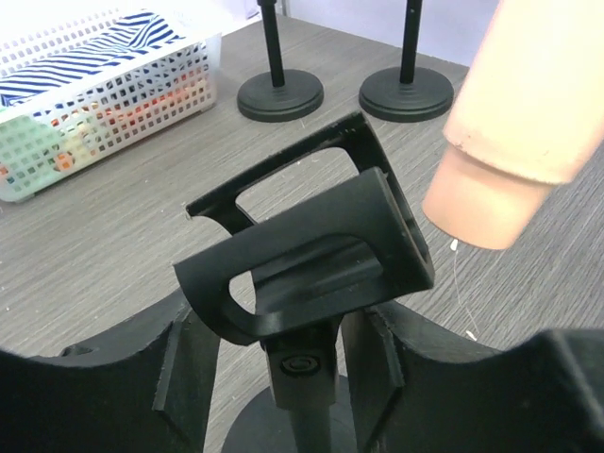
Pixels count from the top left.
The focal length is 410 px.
> How far is the basket located at (37, 141) in front of your fingers, counting only the direction they point? Use cm.
23.6
> Current distance from fingertips to the black clip stand located at (331, 263)? Use cm.
5.8
> Is the basket located at (37, 141) leftward or rightward of the gripper?
left
> The black round-based stand located at (260, 434): left or right of the hand?
left
